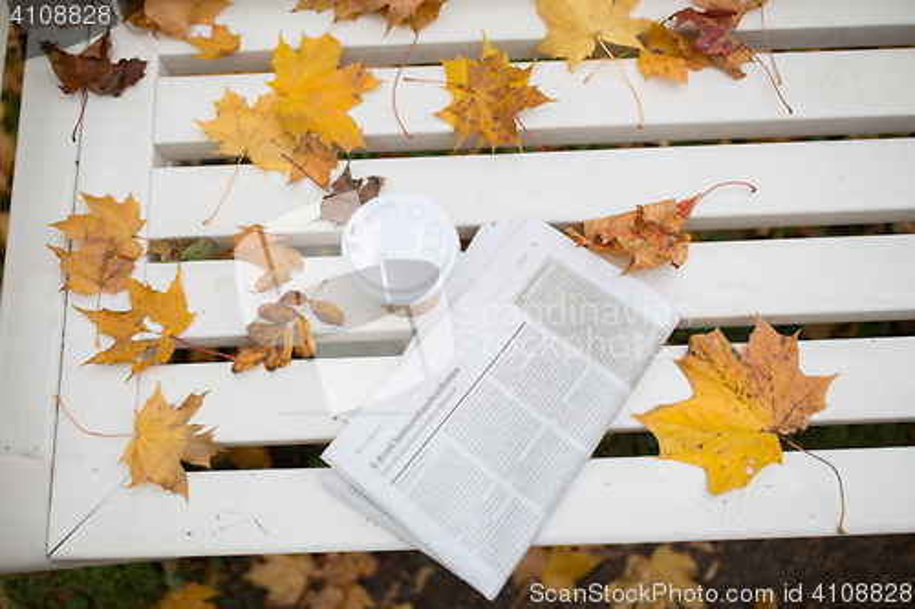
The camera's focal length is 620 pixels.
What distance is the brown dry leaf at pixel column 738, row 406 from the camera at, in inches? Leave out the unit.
19.3
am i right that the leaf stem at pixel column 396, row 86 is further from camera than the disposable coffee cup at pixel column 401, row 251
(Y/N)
Y
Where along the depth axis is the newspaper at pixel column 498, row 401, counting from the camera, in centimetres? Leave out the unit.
48.6
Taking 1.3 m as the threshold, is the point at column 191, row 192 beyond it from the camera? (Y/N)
N
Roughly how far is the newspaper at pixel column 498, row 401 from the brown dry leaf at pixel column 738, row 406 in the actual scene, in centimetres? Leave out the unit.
19.1
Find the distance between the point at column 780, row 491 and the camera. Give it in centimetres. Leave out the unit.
47.8
